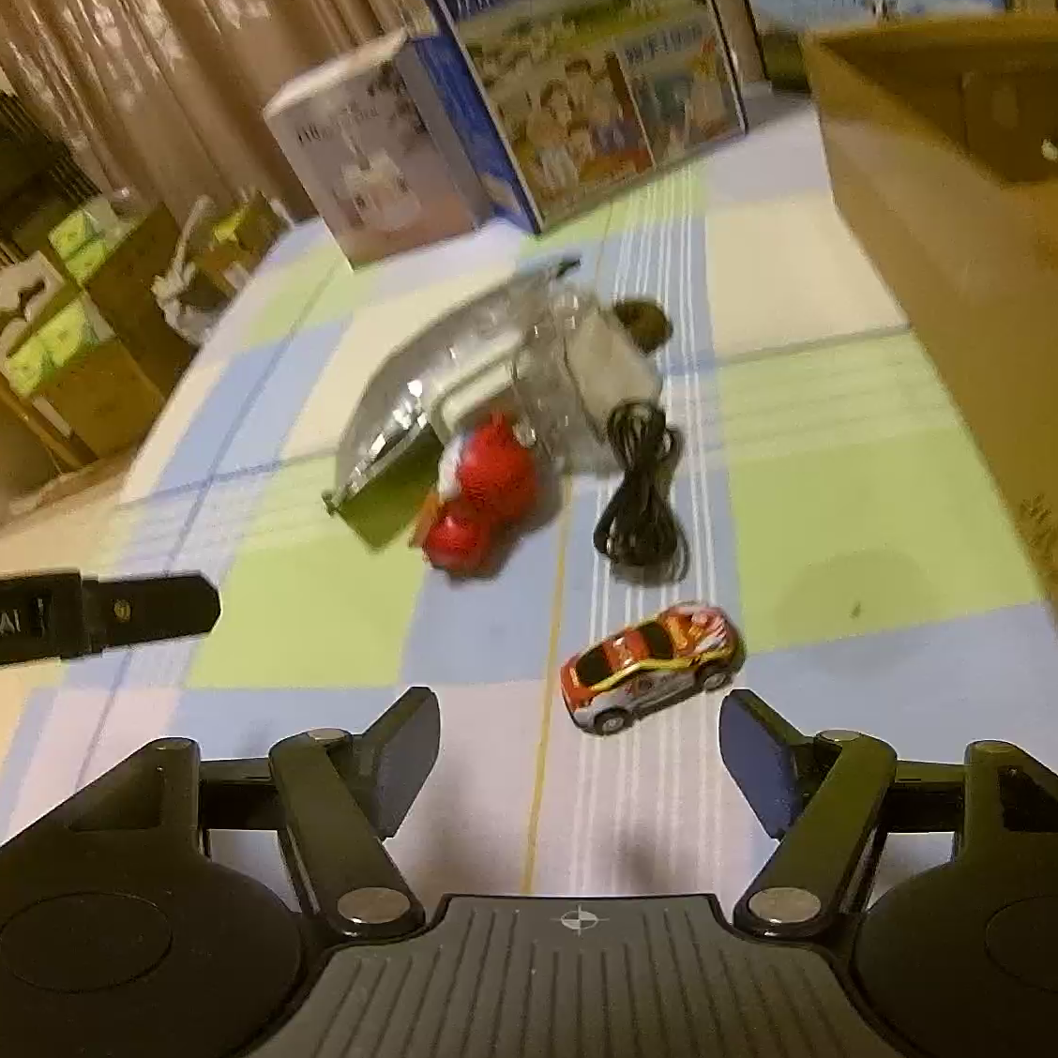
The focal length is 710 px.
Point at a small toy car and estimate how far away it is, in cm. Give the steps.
Pixel: (686, 650)
Edge pixels: (565, 703), (735, 630)
Size in pixels = √((735 − 565)² + (703 − 630)²) = 185 px
Actual size ≈ 6.6 cm
Distance from the camera = focal length × actual size ÷ size in pixels = 710 × 6.6 ÷ 185 = 25.3 cm
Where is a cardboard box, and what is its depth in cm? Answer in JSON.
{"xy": [1009, 163], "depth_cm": 36.6}
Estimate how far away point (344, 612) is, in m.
0.34
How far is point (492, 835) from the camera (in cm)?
23.8
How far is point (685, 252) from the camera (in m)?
0.44
